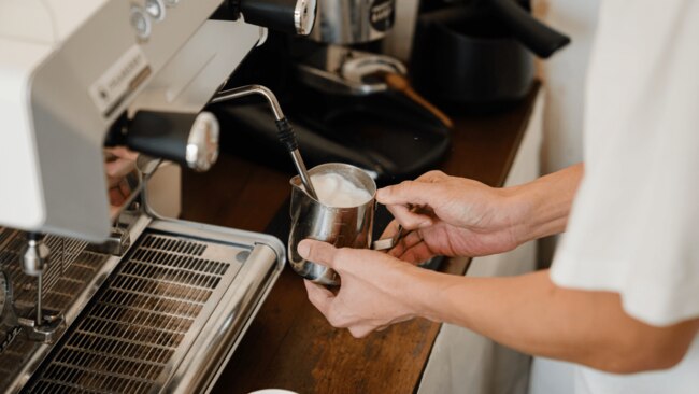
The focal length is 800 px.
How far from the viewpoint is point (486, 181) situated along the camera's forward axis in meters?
1.16

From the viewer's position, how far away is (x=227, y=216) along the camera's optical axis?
1.08 m

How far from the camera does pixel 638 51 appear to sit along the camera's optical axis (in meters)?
0.52

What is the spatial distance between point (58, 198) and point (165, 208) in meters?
0.52

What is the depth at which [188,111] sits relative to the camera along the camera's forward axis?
60 cm

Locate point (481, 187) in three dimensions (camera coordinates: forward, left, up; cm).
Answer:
(85, -14, 1)

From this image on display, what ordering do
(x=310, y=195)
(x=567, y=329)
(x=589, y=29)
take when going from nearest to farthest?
(x=567, y=329)
(x=310, y=195)
(x=589, y=29)

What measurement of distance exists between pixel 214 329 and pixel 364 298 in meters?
0.14

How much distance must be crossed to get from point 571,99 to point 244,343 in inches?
35.1

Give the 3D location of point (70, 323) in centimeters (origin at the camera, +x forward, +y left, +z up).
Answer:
(75, 26, -12)

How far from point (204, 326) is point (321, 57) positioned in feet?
2.03

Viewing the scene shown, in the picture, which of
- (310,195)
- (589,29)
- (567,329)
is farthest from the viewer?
(589,29)

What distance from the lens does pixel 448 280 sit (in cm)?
68

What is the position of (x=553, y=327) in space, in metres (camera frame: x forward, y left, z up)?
(0.58, -0.15, -0.10)

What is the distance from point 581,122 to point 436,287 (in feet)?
3.09

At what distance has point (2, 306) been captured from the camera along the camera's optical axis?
69 cm

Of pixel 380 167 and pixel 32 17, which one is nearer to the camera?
pixel 32 17

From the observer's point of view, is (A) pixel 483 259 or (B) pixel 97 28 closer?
(B) pixel 97 28

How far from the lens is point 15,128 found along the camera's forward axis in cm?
46

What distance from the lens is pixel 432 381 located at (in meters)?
0.90

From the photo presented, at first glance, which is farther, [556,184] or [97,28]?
[556,184]

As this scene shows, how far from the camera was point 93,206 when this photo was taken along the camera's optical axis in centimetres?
51

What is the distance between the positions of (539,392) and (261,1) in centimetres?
70
